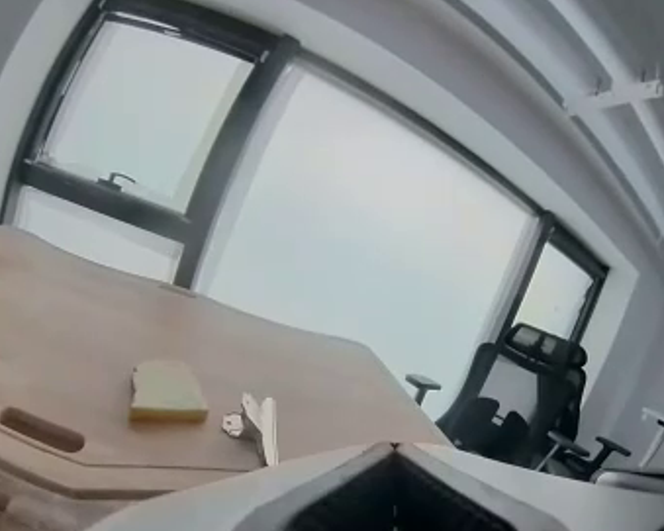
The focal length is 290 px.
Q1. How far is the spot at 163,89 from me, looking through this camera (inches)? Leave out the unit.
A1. 44.2

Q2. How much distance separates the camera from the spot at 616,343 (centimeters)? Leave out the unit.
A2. 149.3

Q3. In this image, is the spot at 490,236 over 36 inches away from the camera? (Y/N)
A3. Y

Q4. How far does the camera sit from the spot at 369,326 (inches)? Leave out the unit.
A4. 57.4

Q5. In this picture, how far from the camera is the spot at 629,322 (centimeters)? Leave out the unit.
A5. 151.0

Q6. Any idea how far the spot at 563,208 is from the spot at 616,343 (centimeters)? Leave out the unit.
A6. 118.2

